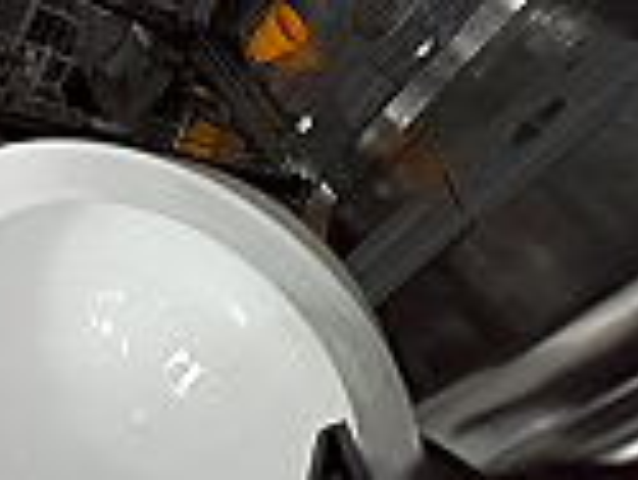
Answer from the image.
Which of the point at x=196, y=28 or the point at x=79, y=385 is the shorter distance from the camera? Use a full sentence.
Of the point at x=196, y=28 and the point at x=79, y=385, the shallower in depth is the point at x=79, y=385.
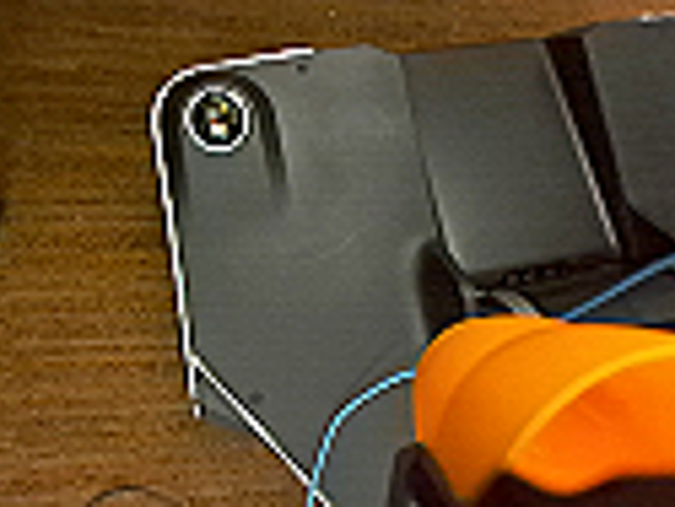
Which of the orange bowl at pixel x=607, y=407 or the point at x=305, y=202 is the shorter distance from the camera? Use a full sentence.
Of the orange bowl at pixel x=607, y=407 and the point at x=305, y=202, the shallower in depth is the orange bowl at pixel x=607, y=407.
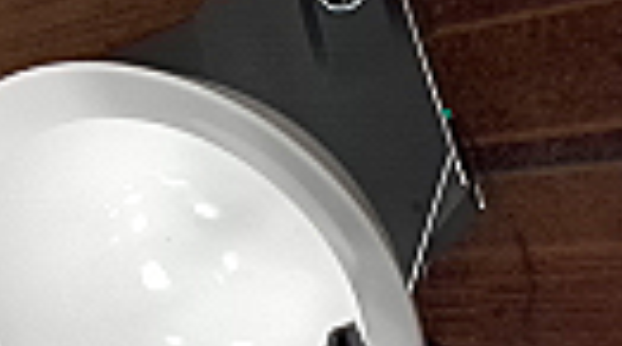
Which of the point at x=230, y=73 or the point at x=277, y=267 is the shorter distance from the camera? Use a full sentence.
Of the point at x=230, y=73 and the point at x=277, y=267, the shallower in depth is the point at x=277, y=267.
